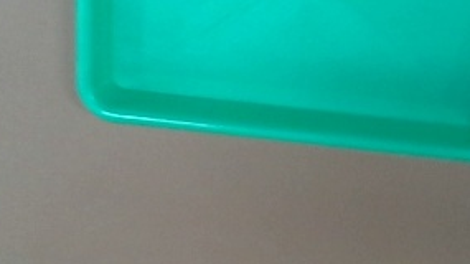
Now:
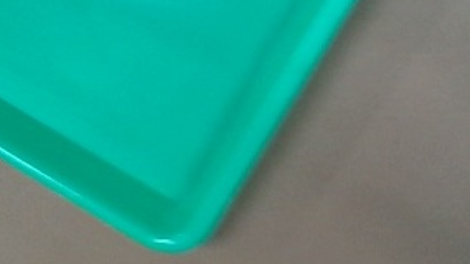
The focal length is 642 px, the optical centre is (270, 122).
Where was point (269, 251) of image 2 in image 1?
out of view
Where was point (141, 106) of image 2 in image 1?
[431, 70]
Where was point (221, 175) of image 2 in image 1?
out of view
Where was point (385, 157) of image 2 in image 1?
out of view
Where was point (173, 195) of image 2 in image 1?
out of view
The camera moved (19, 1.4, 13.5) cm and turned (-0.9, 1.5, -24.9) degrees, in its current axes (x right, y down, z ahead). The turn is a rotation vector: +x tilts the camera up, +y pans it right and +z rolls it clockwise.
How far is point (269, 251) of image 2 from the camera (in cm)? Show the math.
Match in image 1: out of view, so can't triangulate
Depth ~ 37.8 cm
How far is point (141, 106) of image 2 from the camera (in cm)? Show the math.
Match in image 1: (431, 70)
Lens distortion: small
Corrected for the turn = (431, 70) rotated by (0.9, -1.5, 24.9) degrees = (423, 129)
Parallax in x = 423 - 141 = 282 px
Pixels from centre = 423 - 270 = 153 px
Depth = (focal length * move right - pixels from centre * move ahead) / parallax = (642 * 19 - 153 * 13.5) / 282 = (12198 - 2065.5) / 282 = 10132.5 / 282 = 35.9 cm
